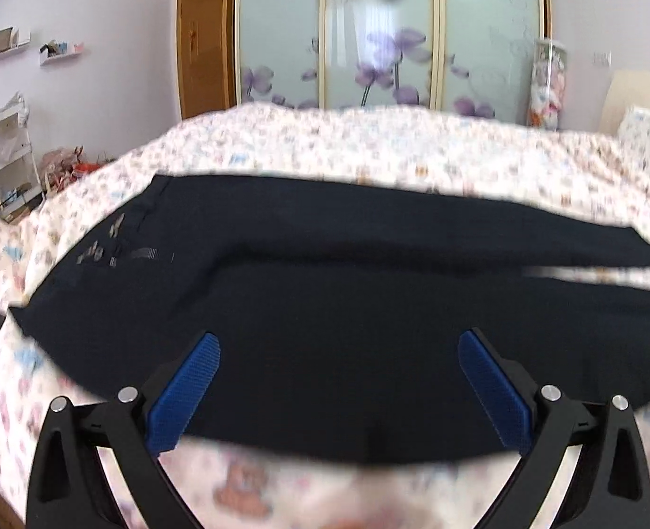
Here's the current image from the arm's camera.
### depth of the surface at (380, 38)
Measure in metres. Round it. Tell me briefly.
The distance between the lens and the surface at (380, 38) is 1.6m.

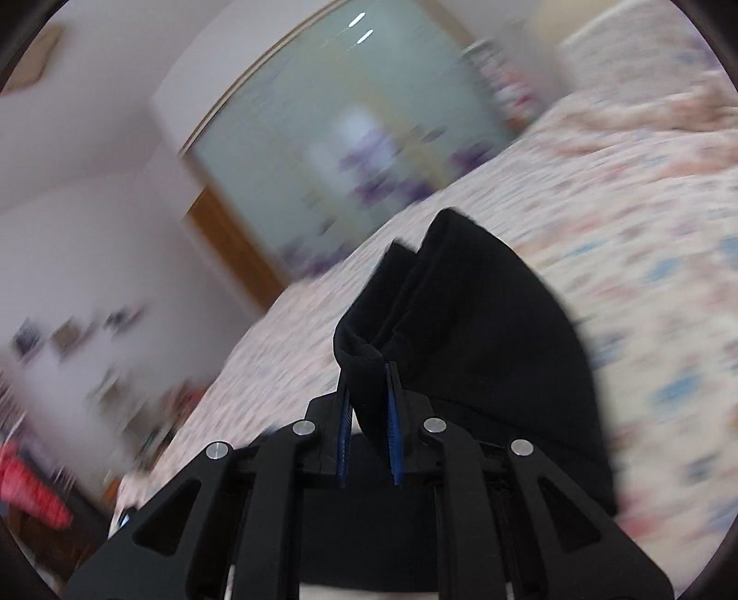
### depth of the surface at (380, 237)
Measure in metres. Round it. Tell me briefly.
The distance between the lens and the surface at (380, 237) is 1.3m.

